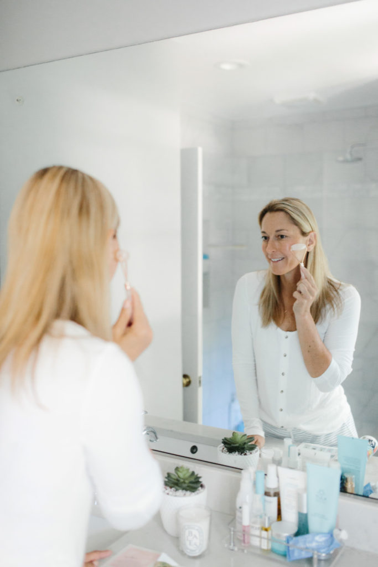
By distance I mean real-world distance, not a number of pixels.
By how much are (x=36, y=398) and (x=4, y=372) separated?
76mm

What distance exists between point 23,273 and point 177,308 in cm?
70

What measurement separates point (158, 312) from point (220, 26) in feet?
2.56

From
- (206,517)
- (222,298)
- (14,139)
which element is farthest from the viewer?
(14,139)

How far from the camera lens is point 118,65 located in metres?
1.49

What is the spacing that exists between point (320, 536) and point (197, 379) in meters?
0.51

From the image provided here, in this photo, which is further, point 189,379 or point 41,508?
point 189,379

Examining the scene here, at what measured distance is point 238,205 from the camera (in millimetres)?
1305

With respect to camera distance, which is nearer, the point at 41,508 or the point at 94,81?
the point at 41,508

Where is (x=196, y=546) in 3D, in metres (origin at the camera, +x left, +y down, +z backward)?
(-0.02, 0.57, -1.12)

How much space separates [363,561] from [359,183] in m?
0.81

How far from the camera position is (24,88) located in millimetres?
1651

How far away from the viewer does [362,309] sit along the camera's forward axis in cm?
117

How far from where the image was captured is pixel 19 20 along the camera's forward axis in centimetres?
162

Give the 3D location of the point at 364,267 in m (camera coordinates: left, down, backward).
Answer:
(-0.40, -0.04, -1.16)

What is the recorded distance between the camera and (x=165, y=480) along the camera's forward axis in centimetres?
127

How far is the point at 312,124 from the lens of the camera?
120 centimetres

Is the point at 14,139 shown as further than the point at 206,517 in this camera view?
Yes

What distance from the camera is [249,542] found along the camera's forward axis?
1156 millimetres

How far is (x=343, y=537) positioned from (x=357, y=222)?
0.68 metres

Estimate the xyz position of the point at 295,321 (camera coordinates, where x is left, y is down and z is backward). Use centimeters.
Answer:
(-26, 9, -126)

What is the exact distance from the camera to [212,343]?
1.40m

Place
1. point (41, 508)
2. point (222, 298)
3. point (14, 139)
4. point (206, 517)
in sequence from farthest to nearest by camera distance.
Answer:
point (14, 139) → point (222, 298) → point (206, 517) → point (41, 508)
